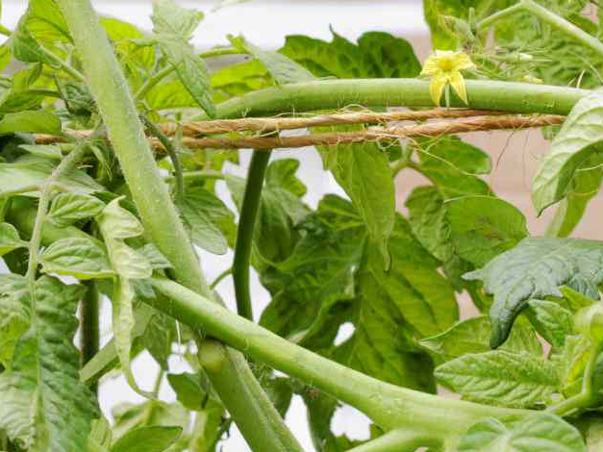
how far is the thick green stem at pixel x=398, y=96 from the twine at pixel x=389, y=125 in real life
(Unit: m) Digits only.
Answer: 0.010
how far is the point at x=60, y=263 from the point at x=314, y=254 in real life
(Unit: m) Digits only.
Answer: 0.205
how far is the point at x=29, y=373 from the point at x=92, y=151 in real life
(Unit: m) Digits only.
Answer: 0.094
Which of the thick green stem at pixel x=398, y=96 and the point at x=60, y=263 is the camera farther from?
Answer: thick green stem at pixel x=398, y=96
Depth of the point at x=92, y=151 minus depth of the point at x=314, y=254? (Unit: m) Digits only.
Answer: -0.126
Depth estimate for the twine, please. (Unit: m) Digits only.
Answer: 0.586
